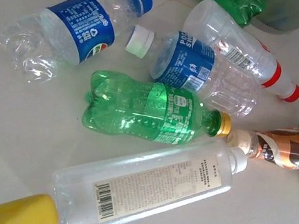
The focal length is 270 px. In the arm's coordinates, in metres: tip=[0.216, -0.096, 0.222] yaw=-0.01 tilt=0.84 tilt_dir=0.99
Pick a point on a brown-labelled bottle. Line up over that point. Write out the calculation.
Brown-labelled bottle: pixel (297, 149)
Going straight down, the gripper lands at: (97, 186)
Gap right in the image ≈ 0.252 m
Gap up in the image ≈ 0.036 m
Image right, in the arm's axes = (cos(yaw), sin(yaw)) = (cos(-0.01), sin(-0.01)) = (1.000, -0.010)
Image up, in the arm's axes = (-sin(yaw), cos(yaw)) = (0.010, 1.000)
Move = gap right × image right + gap up × image up = 0.252 × (1.000, -0.010) + 0.036 × (0.010, 1.000) = (0.252, 0.033) m
Goal = tip + move = (0.216, -0.096) + (0.252, 0.033) = (0.468, -0.063) m
Distance to move = √(0.252² + 0.033²) = 0.254 m
Lined up before the move (within 0.02 m)? 0.254 ≥ 0.02, so no
